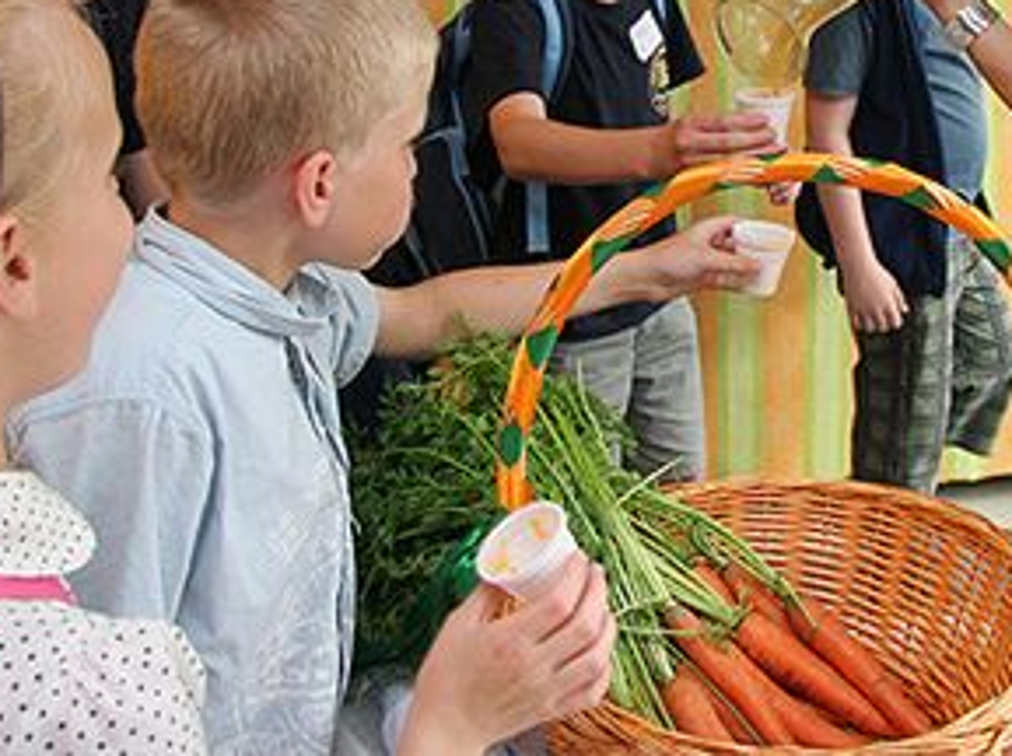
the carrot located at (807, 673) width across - 0.03 metres
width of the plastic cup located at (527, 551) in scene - 0.06 metres
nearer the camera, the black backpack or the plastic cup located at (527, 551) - the plastic cup
